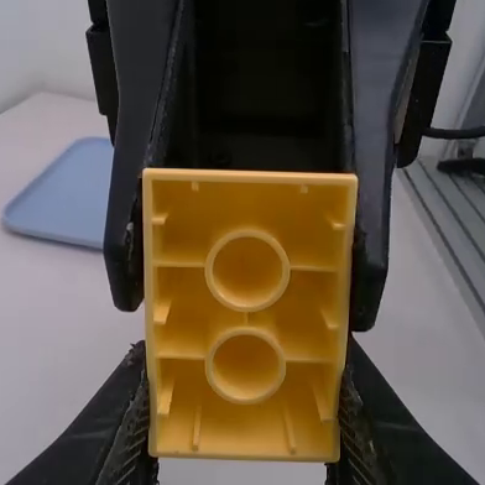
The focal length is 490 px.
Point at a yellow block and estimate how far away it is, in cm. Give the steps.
Pixel: (248, 249)
Edges: (240, 458), (250, 172)
Apparent size = √((250 − 240)² + (458 − 172)²) = 286 px
Real size ≈ 4.1 cm
Distance from the camera = focal length × real size / apparent size = 490 × 4.1 / 286 = 7.0 cm
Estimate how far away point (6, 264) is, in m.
0.46
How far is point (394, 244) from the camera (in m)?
0.62
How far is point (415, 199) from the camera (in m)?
0.73
